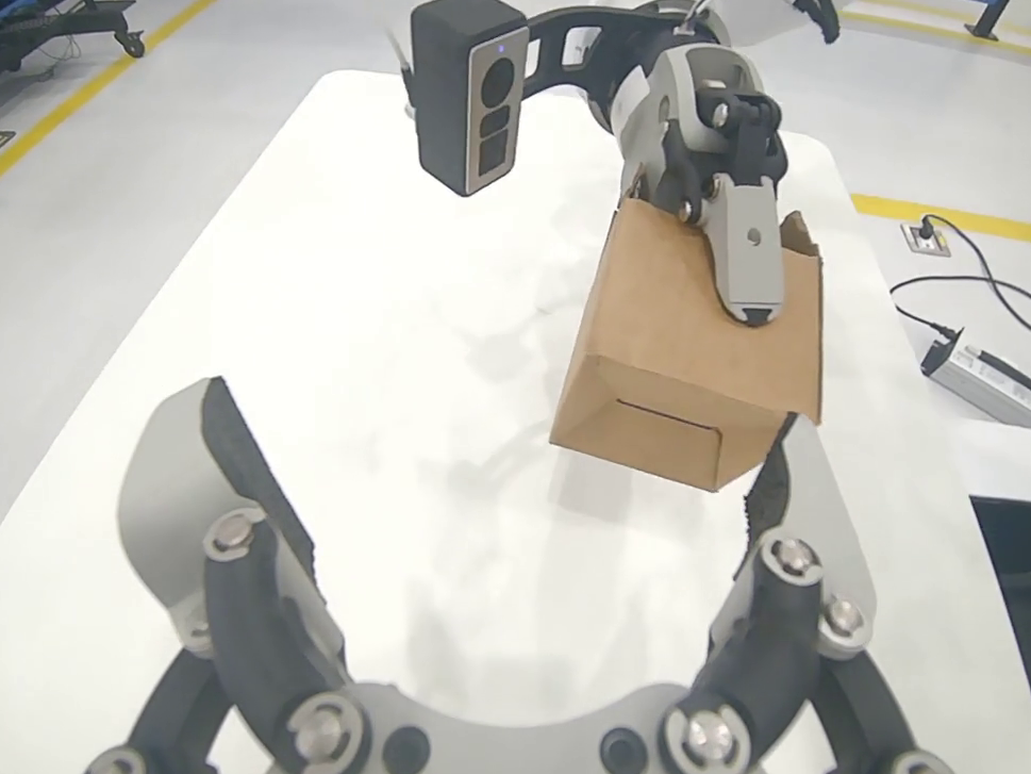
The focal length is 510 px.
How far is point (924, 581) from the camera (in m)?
0.30
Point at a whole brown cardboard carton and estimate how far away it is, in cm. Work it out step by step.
Location: (678, 391)
Edges: (587, 305), (820, 371)
Size in pixels = √((820 − 587)² + (371 − 305)²) = 242 px
Physical size ≈ 8.2 cm
Distance = focal length × physical size / size in pixels = 510 × 8.2 / 242 = 17.3 cm
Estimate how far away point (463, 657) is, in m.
0.26
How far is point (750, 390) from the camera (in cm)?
16.4
